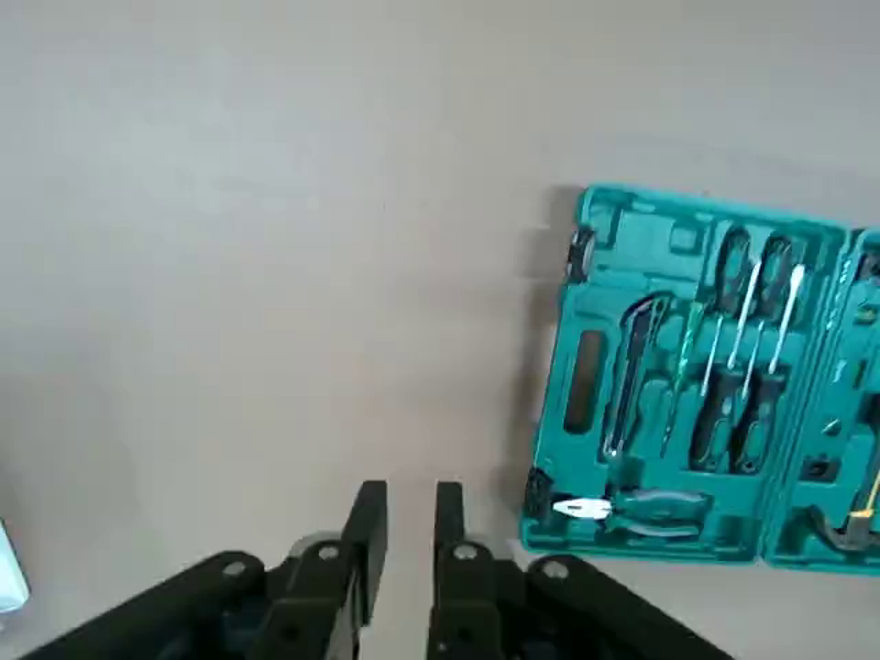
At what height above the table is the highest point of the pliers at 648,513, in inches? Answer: 1.1
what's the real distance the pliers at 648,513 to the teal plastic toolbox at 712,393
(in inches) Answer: 5.4
